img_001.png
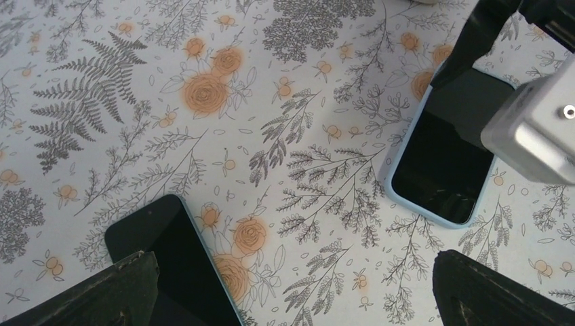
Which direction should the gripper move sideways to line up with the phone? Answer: Right
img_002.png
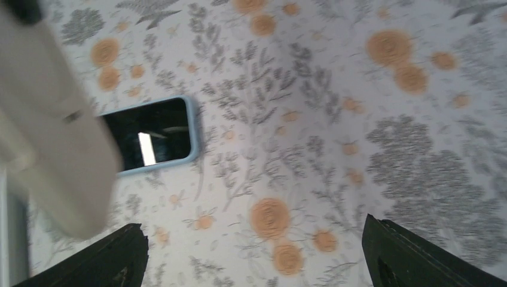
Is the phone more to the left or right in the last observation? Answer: Left
